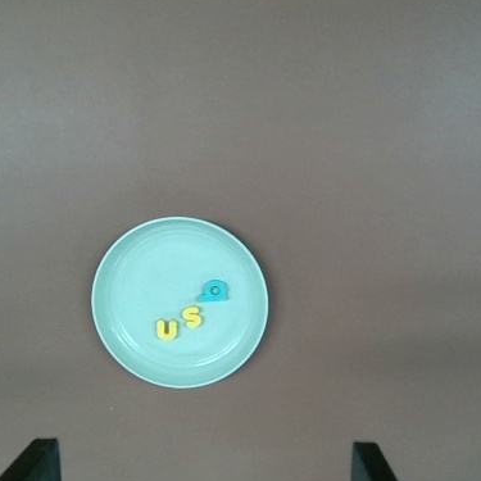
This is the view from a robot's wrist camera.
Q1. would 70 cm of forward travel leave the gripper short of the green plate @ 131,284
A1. no

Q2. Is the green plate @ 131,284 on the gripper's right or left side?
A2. left

